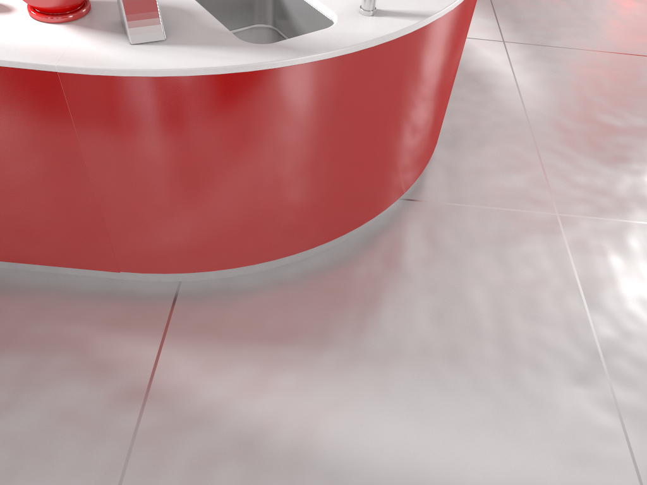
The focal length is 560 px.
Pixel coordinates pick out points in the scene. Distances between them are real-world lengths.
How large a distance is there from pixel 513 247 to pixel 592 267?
0.31 m

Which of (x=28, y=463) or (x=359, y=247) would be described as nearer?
(x=28, y=463)

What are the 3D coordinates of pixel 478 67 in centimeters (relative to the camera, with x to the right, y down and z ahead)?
(88, -100, 319)

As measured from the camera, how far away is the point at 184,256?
187cm

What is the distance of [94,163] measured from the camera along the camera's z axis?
5.12 ft

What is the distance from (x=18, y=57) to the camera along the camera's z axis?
4.41ft

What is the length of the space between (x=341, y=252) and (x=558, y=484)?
1.06 meters

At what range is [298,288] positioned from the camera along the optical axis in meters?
2.05

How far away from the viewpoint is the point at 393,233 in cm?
227

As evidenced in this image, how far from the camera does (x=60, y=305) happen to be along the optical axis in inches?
75.5

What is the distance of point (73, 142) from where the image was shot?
151cm

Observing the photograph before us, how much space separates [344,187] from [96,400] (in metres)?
1.03

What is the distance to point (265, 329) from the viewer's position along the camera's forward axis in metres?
1.92

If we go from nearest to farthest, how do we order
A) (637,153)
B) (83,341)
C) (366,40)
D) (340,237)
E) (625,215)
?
(366,40) < (83,341) < (340,237) < (625,215) < (637,153)

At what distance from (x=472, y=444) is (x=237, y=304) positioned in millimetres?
895

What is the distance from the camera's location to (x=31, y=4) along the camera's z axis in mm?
1417

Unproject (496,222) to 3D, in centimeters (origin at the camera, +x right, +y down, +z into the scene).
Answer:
(73, -8, 236)

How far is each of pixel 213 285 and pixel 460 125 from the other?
152 cm

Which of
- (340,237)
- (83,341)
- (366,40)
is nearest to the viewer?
(366,40)

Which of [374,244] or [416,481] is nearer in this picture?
[416,481]

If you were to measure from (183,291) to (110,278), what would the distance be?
272mm

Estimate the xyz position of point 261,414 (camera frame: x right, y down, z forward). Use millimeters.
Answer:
(-190, 526, 1713)

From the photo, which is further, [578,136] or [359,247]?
[578,136]
